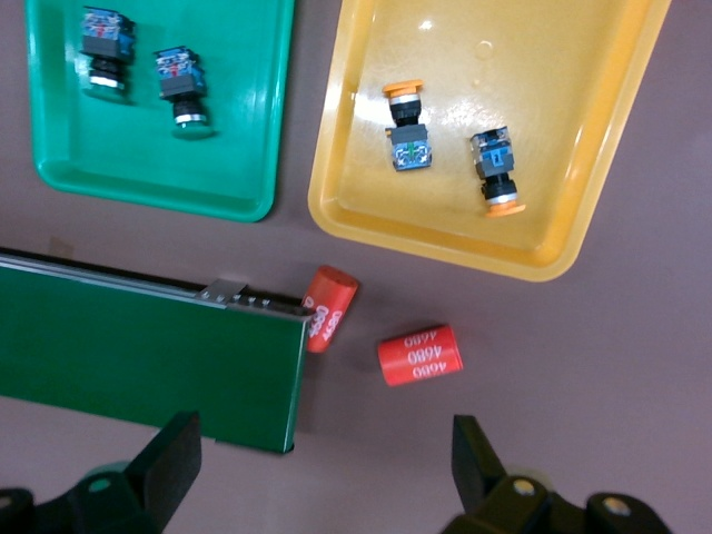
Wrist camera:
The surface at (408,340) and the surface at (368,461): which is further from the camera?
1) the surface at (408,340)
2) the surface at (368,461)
2)

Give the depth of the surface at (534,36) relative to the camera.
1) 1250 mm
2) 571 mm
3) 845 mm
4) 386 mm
4)

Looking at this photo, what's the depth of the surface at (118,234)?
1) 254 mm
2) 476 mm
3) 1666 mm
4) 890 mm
2)

